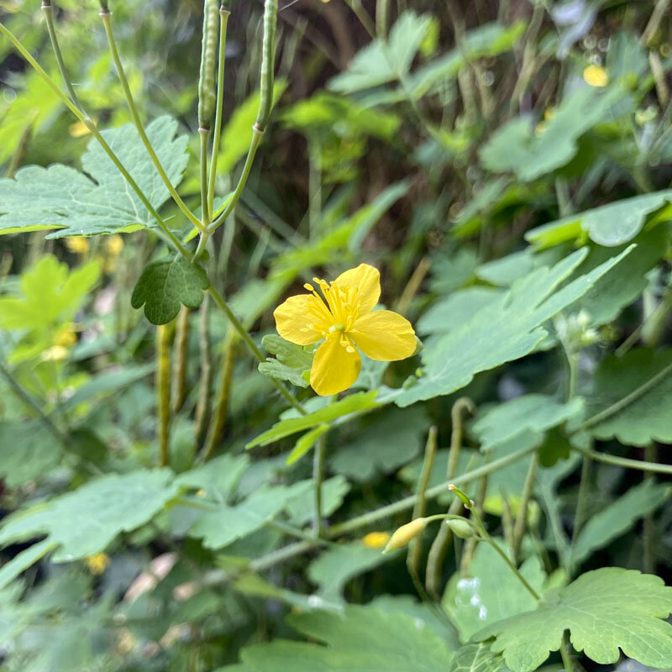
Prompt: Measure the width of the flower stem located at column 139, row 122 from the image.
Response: 1 millimetre

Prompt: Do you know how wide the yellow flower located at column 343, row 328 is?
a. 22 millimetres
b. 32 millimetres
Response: a

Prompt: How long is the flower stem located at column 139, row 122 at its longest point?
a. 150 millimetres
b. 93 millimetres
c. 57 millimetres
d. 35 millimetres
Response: d

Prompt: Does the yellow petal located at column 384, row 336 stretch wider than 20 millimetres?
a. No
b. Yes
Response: a

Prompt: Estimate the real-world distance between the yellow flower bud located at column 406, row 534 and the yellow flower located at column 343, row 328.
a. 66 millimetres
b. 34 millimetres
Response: b

